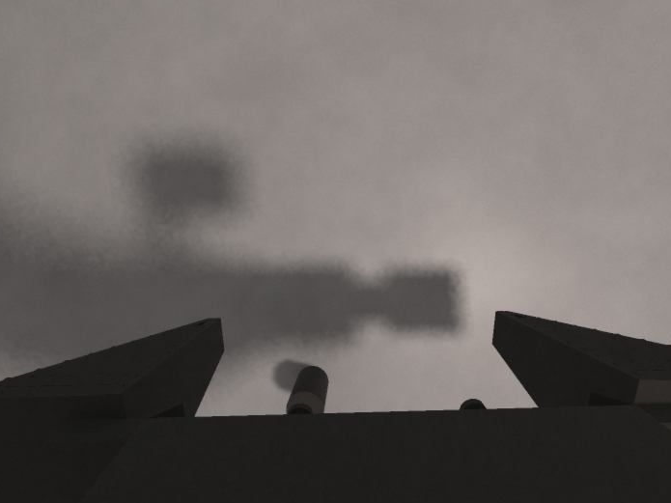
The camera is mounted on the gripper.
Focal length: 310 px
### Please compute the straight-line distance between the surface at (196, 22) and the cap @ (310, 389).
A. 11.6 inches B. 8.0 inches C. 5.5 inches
B

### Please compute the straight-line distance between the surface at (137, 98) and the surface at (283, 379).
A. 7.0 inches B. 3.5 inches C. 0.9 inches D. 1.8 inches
A

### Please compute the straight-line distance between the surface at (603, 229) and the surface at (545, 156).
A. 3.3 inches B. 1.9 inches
B

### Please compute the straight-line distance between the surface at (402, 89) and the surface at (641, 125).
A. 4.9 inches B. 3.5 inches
A

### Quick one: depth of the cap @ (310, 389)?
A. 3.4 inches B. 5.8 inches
B

